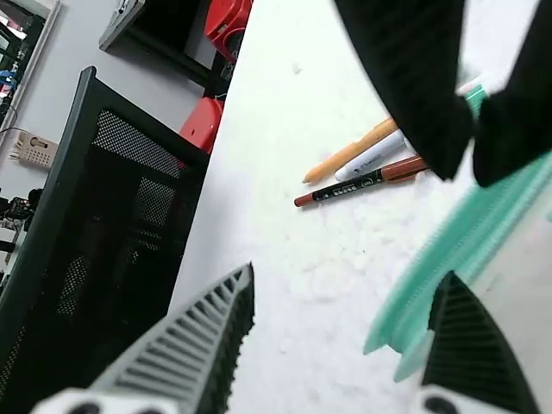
Pixel (204, 159) sits 65.3 cm from the camera.
In camera coordinates, pixel (484, 85) has a depth of 27.5 cm.
Along the optical axis, pixel (532, 366) lies beyond pixel (189, 338) by 10.8 cm.
Between pixel (180, 115) and pixel (308, 289), the object deeper in the scene is pixel (180, 115).
